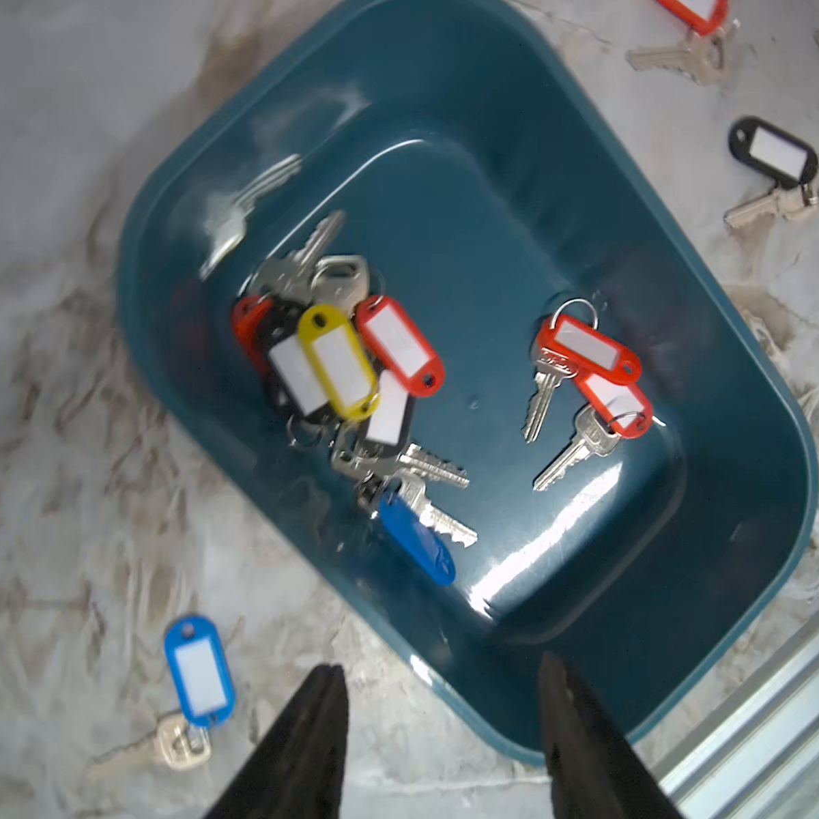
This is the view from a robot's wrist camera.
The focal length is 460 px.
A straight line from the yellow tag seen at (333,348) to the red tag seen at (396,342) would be 2.7 centimeters long.
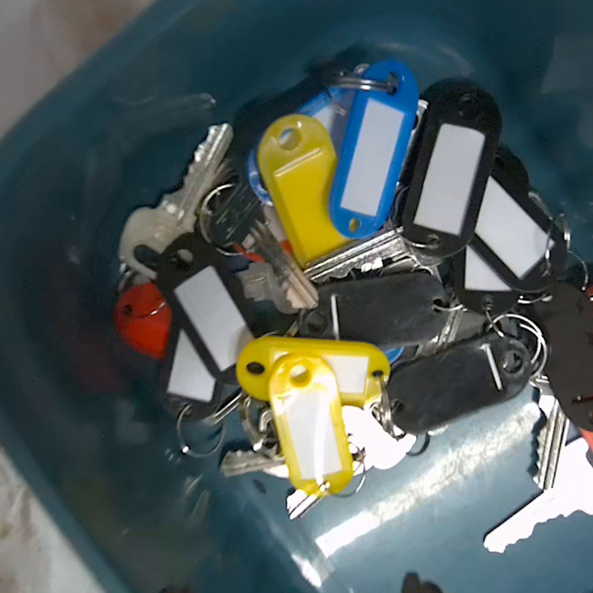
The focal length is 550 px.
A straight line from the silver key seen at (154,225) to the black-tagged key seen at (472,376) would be 11.3 centimeters long.
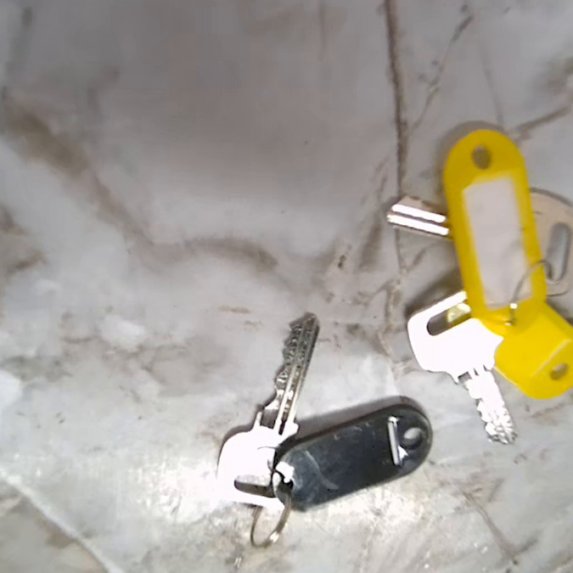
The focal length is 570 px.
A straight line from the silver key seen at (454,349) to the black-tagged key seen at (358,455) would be 3.9 centimeters long.
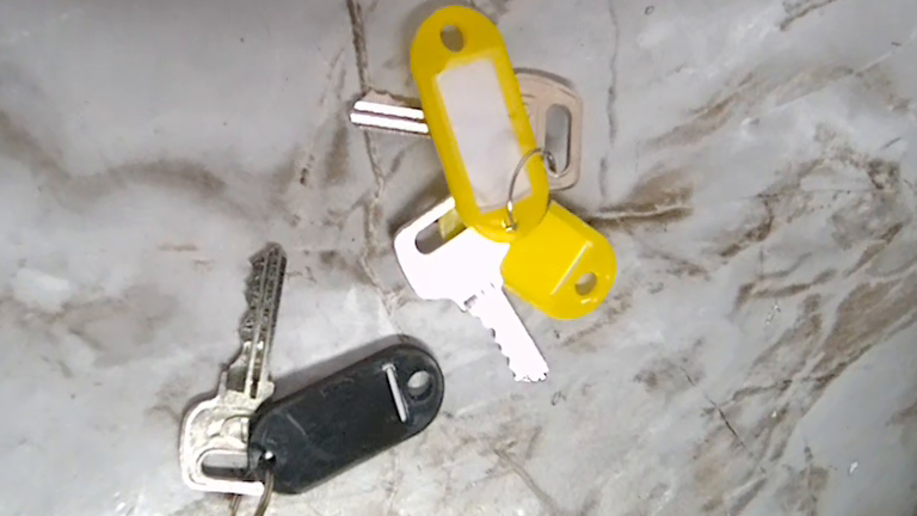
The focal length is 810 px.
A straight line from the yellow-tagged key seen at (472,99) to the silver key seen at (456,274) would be 3.7 centimeters long.
